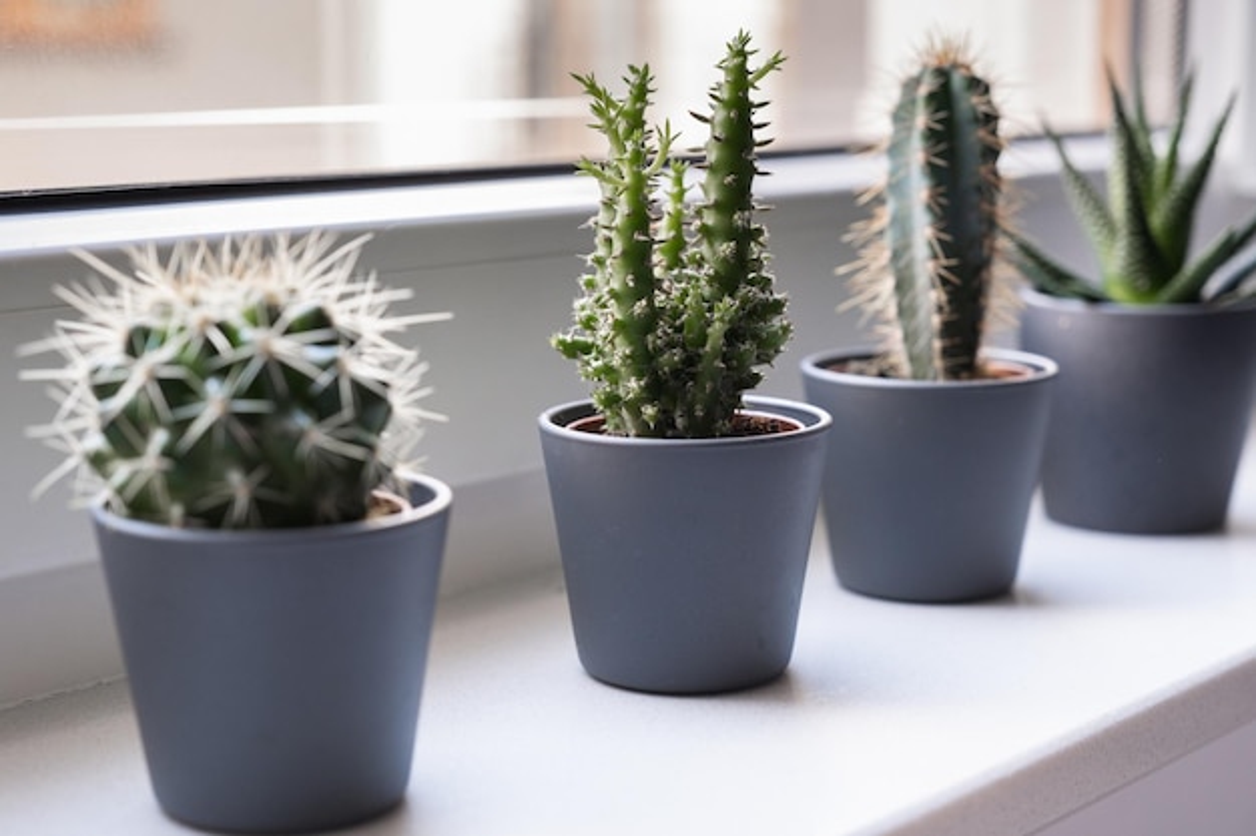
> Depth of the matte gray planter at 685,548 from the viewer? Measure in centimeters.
approximately 71.0 centimeters
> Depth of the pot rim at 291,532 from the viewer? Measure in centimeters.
approximately 60.6 centimeters
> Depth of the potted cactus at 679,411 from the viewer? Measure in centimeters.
approximately 71.9 centimeters
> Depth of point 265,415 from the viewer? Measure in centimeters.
approximately 60.5 centimeters
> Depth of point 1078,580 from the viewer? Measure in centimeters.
approximately 85.3 centimeters
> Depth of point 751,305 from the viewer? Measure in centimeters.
approximately 72.1 centimeters
